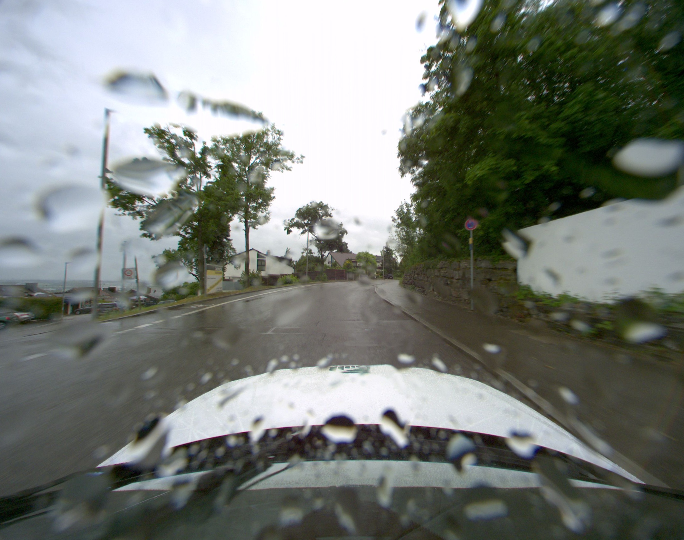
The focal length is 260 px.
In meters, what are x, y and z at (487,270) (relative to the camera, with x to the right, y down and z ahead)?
(5.25, 0.07, 9.58)

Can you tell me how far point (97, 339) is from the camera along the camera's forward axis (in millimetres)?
5991

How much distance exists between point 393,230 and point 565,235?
1050 inches

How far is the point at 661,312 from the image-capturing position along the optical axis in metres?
4.44

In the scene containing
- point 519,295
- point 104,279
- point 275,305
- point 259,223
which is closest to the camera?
point 519,295

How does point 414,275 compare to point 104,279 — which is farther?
point 414,275

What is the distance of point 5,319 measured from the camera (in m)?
21.5

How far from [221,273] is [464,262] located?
15.3 meters

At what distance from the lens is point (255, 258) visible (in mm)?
47267

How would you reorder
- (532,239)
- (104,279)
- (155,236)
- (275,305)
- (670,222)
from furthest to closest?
(155,236) > (104,279) > (275,305) > (532,239) > (670,222)

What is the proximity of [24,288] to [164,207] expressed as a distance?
50.1 m

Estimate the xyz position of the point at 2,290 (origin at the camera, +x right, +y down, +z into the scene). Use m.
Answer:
(-51.66, 3.34, 38.42)

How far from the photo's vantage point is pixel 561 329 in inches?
222

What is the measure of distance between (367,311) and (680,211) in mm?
7650

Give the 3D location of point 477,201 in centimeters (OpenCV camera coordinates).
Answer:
(622, -314, 1219)

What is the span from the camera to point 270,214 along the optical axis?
22.9 metres

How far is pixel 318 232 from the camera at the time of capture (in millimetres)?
43580

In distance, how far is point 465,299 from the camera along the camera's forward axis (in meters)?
10.3

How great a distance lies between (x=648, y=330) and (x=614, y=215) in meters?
2.98

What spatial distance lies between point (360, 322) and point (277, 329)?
2.32 metres

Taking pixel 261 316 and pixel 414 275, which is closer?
pixel 261 316

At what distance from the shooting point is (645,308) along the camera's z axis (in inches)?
179
